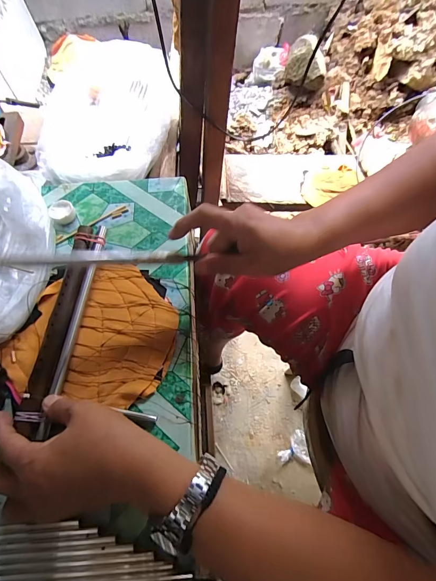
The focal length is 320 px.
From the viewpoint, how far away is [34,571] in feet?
0.824

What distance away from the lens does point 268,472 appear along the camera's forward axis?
0.797m

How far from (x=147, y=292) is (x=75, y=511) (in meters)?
0.207

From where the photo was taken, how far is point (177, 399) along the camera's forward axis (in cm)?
31.1

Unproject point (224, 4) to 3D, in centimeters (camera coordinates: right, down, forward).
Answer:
(1.0, -42.0, 45.9)

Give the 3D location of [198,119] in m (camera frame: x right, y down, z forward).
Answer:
(-0.037, -0.324, 0.597)

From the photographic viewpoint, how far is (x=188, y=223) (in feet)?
0.962

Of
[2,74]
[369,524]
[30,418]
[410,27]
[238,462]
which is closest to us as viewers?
[30,418]

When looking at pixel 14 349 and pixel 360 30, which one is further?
pixel 360 30

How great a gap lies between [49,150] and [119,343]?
382mm

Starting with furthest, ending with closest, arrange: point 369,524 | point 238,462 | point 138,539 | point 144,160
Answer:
point 238,462, point 144,160, point 369,524, point 138,539

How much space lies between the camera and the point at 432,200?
32.6 cm

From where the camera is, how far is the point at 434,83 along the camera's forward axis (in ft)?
3.636

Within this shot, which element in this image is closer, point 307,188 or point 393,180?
point 393,180

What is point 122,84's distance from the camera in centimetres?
64.8

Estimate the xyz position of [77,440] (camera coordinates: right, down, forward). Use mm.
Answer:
(-105, 112, 238)

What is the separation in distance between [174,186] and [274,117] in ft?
3.143

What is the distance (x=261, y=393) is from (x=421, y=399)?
2.337ft

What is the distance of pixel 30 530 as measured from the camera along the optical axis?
262 mm

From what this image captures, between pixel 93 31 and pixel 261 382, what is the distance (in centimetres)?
142.4

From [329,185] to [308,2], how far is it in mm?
903

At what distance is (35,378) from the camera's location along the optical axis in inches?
11.95

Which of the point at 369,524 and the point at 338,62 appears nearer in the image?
the point at 369,524
